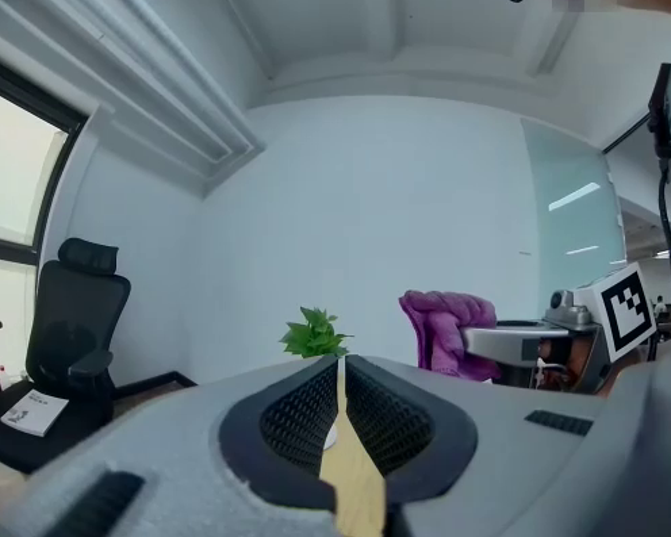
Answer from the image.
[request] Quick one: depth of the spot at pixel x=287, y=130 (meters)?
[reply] 1.411
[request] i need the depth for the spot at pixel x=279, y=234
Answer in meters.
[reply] 1.328
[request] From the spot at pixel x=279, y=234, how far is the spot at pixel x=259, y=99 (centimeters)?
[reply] 163.1
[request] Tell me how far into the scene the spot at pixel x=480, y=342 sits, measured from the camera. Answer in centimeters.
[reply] 15.5
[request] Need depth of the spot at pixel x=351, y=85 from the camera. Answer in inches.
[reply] 58.2
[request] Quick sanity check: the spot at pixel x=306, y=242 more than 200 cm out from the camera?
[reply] no
